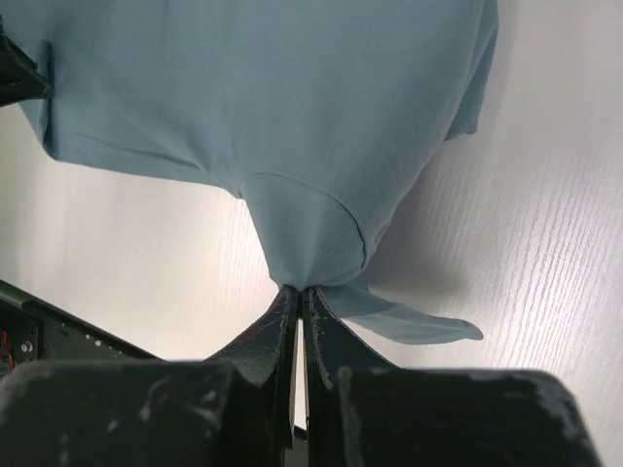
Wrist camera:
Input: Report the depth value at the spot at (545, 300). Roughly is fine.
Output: 26 cm
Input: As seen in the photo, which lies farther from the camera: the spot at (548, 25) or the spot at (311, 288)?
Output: the spot at (548, 25)
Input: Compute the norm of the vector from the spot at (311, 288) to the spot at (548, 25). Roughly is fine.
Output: 24 cm
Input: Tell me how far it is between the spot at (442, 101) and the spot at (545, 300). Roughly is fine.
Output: 15 cm
